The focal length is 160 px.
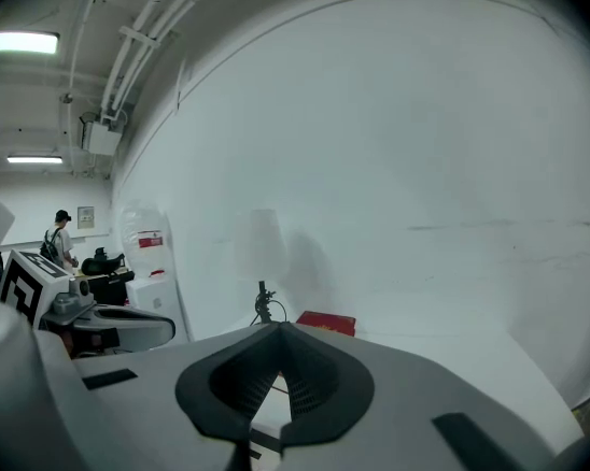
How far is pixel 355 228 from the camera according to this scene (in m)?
0.431

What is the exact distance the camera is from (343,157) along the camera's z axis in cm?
43.2

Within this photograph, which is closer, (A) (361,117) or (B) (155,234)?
(A) (361,117)

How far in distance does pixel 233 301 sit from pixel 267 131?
2.333 feet

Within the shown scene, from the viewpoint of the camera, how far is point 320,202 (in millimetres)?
471

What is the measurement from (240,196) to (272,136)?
0.256m

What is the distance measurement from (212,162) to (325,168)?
547 millimetres

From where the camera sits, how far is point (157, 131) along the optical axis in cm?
104.5

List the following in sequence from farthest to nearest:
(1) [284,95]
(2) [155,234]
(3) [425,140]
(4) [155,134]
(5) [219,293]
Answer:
(4) [155,134]
(2) [155,234]
(5) [219,293]
(1) [284,95]
(3) [425,140]

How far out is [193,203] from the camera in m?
0.764

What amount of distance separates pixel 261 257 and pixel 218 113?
0.793 m

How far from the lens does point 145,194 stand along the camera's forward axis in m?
1.152

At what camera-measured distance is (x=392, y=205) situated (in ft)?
1.260

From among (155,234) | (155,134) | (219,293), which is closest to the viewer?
(219,293)

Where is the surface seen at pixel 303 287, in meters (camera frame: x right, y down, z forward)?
(0.027, 0.169, 0.509)

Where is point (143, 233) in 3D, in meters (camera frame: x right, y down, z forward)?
(-0.892, -0.016, 0.743)

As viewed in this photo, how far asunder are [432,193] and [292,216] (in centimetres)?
39.6

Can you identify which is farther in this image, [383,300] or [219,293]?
[219,293]

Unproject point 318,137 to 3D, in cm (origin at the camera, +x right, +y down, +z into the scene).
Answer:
(7.4, -30.5, 46.0)

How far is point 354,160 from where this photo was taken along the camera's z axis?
0.419 meters

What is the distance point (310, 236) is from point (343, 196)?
0.151 m

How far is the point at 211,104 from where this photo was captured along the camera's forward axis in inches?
27.04

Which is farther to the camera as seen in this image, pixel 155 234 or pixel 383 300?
pixel 155 234
